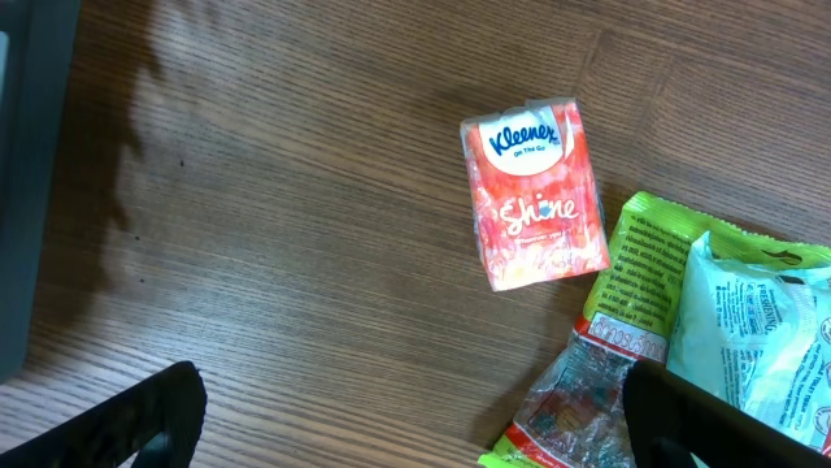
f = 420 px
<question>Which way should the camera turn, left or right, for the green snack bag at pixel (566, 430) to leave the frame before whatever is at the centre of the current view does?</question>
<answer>Left</answer>
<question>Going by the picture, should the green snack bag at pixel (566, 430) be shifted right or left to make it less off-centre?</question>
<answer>Left</answer>
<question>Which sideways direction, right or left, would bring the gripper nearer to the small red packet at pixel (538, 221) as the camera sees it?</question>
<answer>Right</answer>
